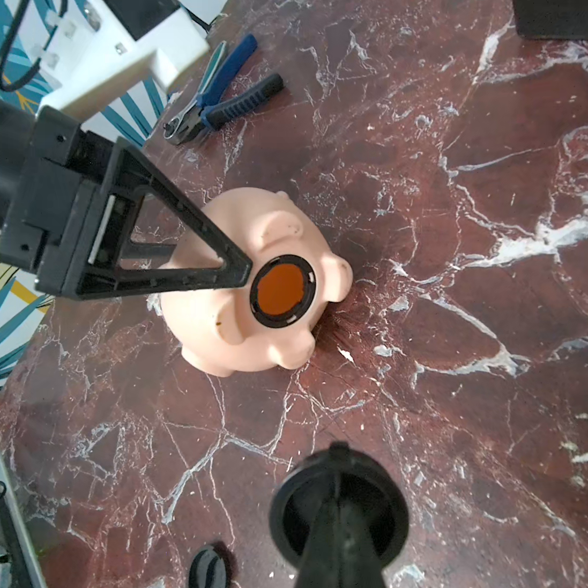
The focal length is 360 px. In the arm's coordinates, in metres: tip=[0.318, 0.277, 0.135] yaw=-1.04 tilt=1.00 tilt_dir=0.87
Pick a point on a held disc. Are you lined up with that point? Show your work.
Held disc: pixel (296, 515)
Going straight down, the gripper lands at: (443, 509)
Offset right in the picture ≈ -0.010 m
Offset up in the picture ≈ 0.000 m
Picture right, in the arm's axes = (cos(yaw), sin(yaw)) = (cos(-1.04), sin(-1.04)) = (0.506, -0.862)
Picture up, in the arm's axes = (-sin(yaw), cos(yaw)) = (0.862, 0.506)
Move = offset right × picture right + offset up × picture up = -0.010 × (0.506, -0.862) + 0.000 × (0.862, 0.506) = (-0.005, 0.009) m
Goal = tip + move = (0.318, 0.277) + (-0.005, 0.009) = (0.313, 0.286) m
Length of the move = √((-0.005)² + 0.009²) = 0.010 m
Lined up (within 0.02 m)? 0.010 < 0.02, so yes
